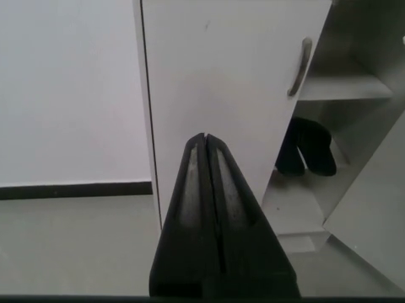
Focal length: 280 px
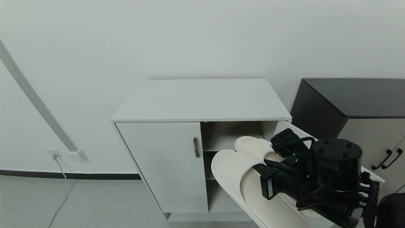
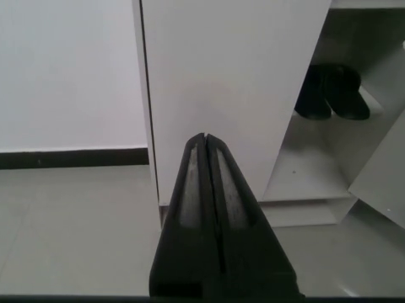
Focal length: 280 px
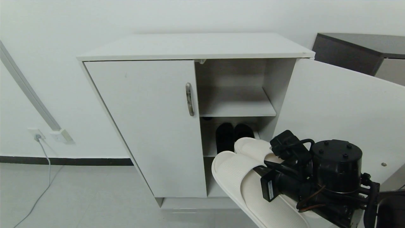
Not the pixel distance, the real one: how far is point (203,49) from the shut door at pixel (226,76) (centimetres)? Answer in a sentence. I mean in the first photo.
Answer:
The shut door at pixel (226,76) lies at a distance from point (203,49) of about 6 cm.
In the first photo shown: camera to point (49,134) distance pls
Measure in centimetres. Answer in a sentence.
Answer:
From where the picture was taken, point (49,134) is about 84 cm away.
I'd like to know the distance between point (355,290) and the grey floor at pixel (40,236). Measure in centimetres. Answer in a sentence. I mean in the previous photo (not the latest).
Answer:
Between point (355,290) and the grey floor at pixel (40,236), the distance is 84 cm.
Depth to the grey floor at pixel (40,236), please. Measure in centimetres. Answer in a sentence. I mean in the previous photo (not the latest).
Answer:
The grey floor at pixel (40,236) appears at a camera distance of 75 cm.
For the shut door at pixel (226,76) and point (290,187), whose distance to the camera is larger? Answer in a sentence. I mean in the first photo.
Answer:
Of the shut door at pixel (226,76) and point (290,187), the one farther from the camera is point (290,187).
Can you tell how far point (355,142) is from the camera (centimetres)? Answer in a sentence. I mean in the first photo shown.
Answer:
The distance between the lens and point (355,142) is 74 cm.
